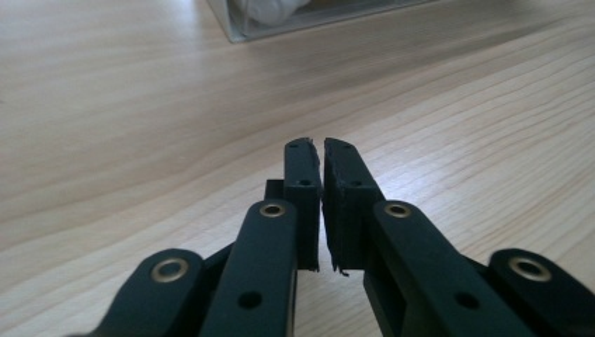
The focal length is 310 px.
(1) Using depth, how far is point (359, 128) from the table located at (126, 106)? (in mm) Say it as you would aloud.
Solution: one hundred thirty-one millimetres
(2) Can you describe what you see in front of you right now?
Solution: I see a light wood-grain surface with my two black gripper fingers reaching in from the bottom, nearly closed together. At the top edge there is part of a clear container with something white inside it.
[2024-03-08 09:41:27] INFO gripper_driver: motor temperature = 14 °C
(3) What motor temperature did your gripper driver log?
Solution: The logged motor temperature was 14 °C.
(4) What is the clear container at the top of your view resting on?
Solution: The light wooden surface
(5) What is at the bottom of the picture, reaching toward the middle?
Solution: Your black gripper fingers
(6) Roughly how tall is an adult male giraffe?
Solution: About 5 to 5.5 metres
